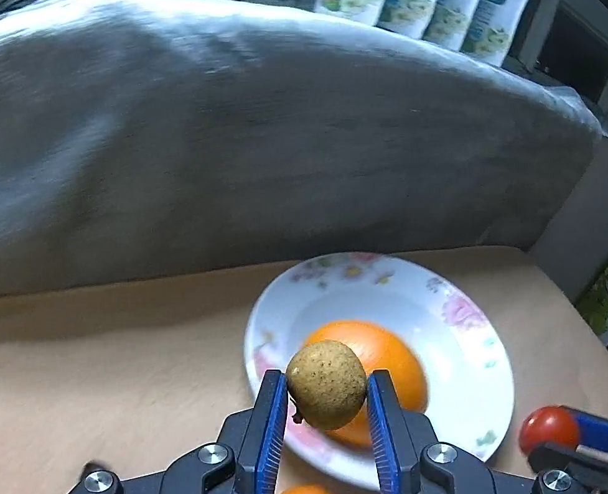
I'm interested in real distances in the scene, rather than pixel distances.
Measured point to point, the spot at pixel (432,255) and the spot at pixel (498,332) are 9.3 cm apart.
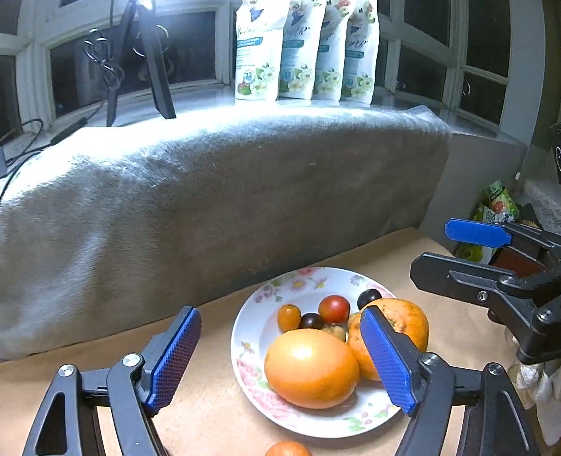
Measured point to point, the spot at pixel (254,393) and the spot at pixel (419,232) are 35.4 cm apart.
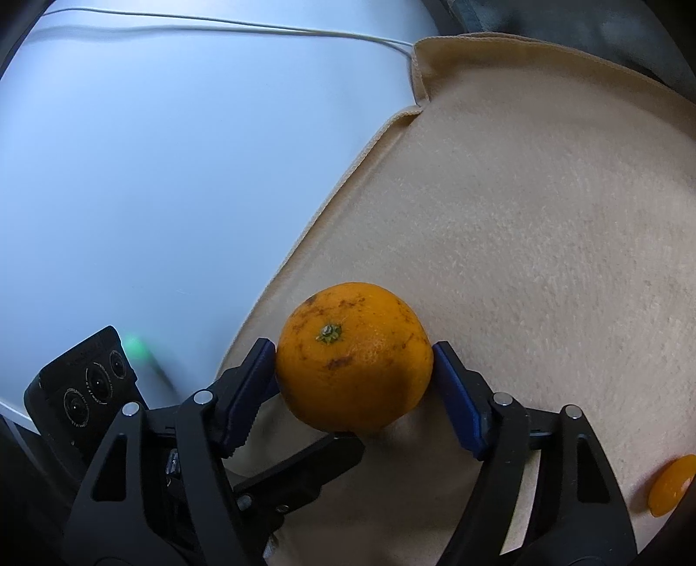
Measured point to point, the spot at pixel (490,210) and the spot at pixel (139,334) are 24.3 cm apart.
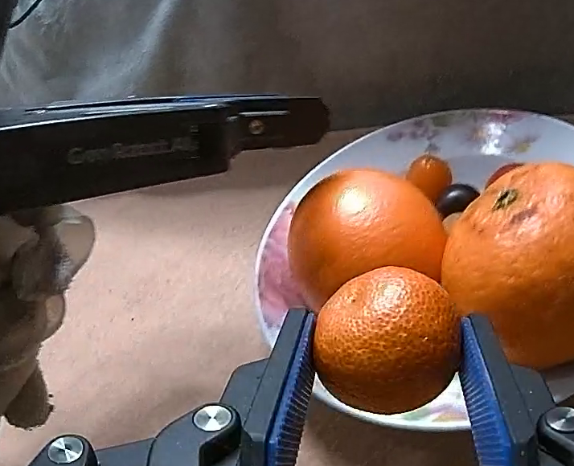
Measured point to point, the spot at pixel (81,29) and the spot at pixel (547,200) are 32.8 cm apart.
